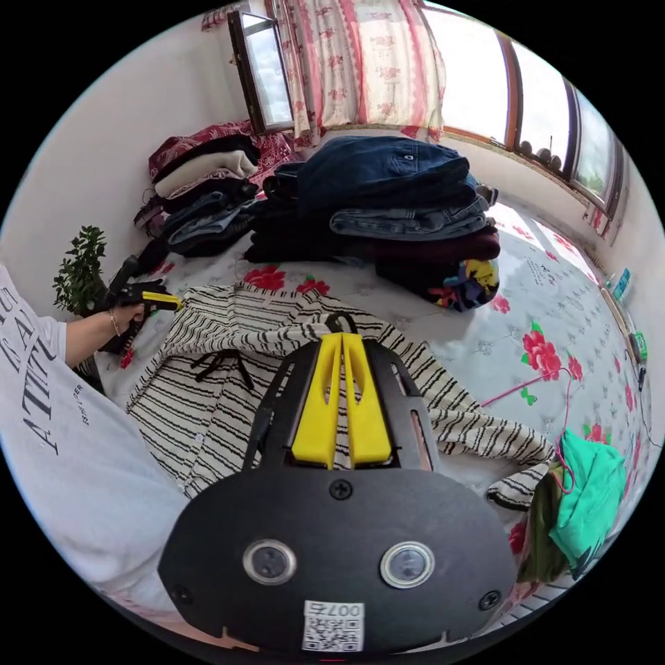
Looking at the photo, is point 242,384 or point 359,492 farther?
point 242,384

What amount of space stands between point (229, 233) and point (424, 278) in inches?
25.45

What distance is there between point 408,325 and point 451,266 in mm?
153

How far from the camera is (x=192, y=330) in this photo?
16.99 inches

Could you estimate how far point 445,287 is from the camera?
35.9 centimetres

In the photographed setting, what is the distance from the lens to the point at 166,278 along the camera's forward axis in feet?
2.125

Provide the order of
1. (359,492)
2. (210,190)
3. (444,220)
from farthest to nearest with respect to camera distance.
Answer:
1. (210,190)
2. (444,220)
3. (359,492)

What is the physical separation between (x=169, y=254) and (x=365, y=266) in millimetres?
1061

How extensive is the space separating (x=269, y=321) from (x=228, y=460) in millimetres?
307

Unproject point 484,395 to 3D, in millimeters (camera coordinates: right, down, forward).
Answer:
(290, 109, 291)

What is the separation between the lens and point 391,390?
78mm

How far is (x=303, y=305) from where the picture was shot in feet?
1.482

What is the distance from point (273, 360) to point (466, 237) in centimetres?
43.4

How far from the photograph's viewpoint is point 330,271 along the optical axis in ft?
1.679

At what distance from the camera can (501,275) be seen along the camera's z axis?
1.426 ft

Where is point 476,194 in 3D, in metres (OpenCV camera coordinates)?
(0.259, -0.257, 0.230)

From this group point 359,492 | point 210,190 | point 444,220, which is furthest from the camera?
point 210,190

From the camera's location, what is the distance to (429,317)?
1.305ft

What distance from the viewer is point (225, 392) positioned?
0.340 meters

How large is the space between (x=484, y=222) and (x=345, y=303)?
34.1 centimetres

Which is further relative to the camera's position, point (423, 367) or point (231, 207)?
point (231, 207)

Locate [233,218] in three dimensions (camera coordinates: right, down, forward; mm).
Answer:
(-353, -424, 561)

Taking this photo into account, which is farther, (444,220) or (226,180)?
(226,180)
